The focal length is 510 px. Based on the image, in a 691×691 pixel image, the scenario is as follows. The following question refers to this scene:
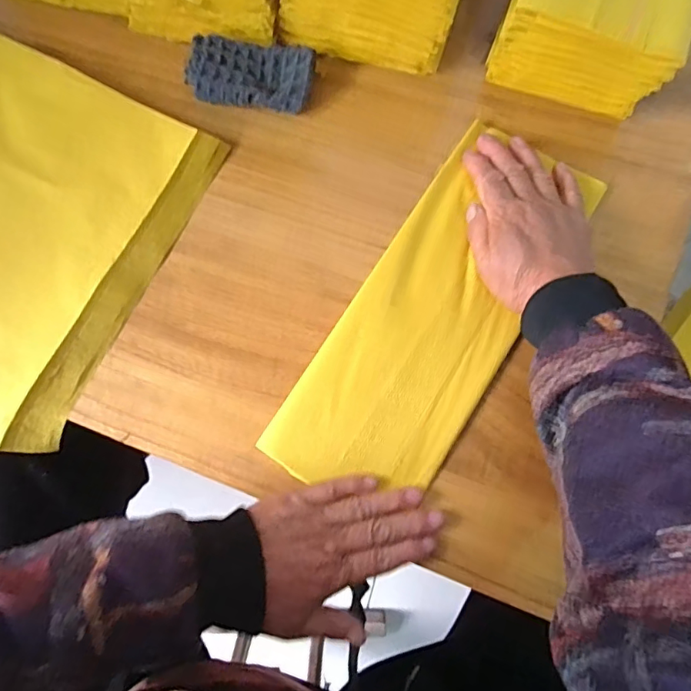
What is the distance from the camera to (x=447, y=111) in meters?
0.44

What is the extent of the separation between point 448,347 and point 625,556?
18.4 cm

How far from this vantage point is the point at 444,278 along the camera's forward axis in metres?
0.40

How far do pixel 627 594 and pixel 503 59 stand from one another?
38.8 cm

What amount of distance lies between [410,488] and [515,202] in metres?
0.22

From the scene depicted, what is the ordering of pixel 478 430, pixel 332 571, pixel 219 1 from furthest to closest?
pixel 219 1 → pixel 478 430 → pixel 332 571

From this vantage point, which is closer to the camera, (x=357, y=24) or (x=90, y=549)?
(x=90, y=549)

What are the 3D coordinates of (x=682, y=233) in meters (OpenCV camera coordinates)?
(0.261, -0.087, 0.397)

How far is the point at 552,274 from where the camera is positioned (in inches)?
13.92

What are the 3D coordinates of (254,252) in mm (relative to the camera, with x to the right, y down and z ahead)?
(-75, -77, 421)

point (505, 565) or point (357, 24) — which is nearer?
point (505, 565)

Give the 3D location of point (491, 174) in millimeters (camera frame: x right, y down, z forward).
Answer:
(112, -132, 394)

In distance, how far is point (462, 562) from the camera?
0.36 metres

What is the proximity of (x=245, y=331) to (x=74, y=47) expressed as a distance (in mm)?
328

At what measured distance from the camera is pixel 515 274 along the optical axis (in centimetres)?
36.1

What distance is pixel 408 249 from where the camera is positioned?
40.2cm

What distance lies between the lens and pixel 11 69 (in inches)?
17.26

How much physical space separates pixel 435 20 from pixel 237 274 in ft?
0.81

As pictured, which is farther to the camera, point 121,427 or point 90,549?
point 121,427

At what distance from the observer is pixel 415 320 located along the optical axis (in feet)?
1.28

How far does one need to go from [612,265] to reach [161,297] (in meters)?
0.36

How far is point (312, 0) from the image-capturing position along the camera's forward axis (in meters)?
0.40

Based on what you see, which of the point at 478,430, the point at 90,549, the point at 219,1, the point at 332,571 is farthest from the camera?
the point at 219,1
